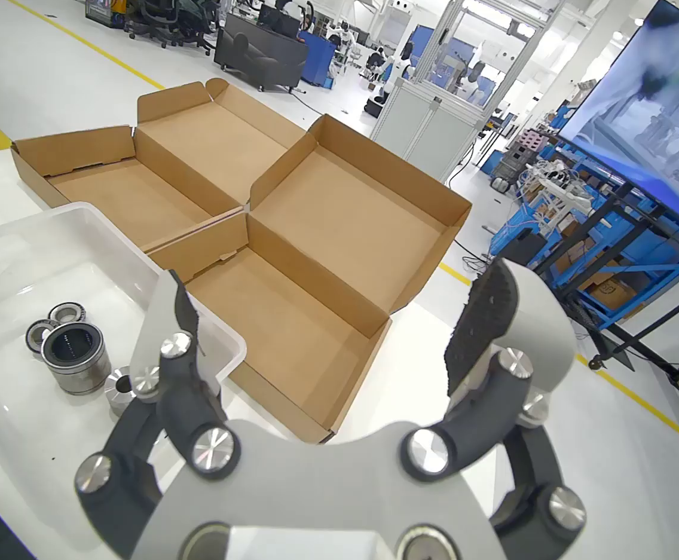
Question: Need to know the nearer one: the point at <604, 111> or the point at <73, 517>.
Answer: The point at <73, 517>

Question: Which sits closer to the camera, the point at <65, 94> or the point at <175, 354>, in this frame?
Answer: The point at <175, 354>

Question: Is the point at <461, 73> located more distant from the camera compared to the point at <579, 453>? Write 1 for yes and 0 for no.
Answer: 1

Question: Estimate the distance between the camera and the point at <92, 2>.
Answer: Approx. 2.92 m

